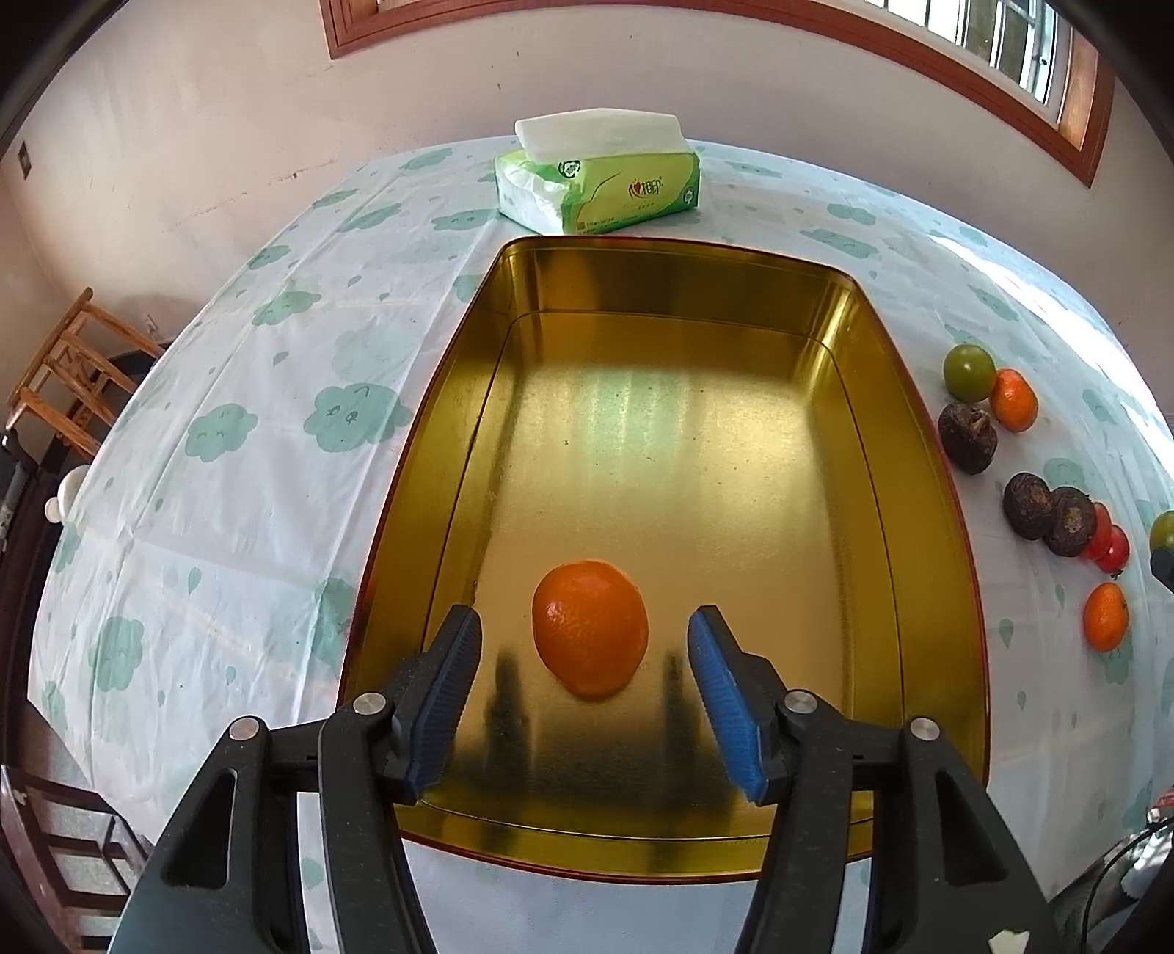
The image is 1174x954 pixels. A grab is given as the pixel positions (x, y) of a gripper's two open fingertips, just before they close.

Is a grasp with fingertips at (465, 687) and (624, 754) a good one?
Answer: No

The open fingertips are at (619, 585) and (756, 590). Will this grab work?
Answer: No

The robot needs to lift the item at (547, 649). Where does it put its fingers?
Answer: [[503, 641], [677, 625]]

